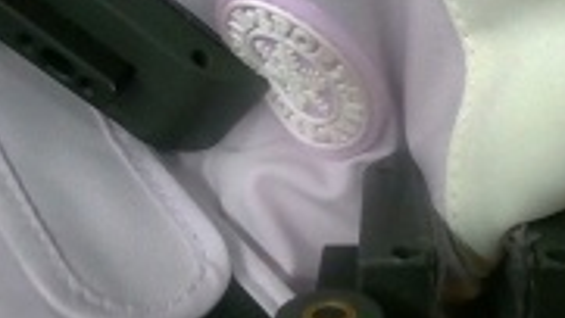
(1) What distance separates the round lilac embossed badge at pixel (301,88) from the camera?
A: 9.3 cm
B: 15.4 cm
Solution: A: 9.3 cm
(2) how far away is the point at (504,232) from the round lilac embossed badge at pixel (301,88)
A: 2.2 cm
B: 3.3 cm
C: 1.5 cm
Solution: B: 3.3 cm
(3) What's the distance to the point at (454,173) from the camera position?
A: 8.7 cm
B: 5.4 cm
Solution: A: 8.7 cm
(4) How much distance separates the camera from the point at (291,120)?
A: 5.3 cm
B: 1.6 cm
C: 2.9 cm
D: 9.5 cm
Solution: D: 9.5 cm
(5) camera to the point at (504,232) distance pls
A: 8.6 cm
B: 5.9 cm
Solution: A: 8.6 cm
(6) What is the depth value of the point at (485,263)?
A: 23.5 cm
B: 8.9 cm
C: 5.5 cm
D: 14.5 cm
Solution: B: 8.9 cm
